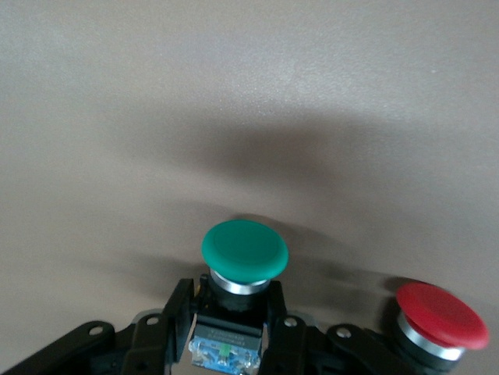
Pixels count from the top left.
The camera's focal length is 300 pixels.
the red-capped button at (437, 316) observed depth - 13.4 centimetres
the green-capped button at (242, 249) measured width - 3.7 centimetres
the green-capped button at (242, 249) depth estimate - 12.9 centimetres
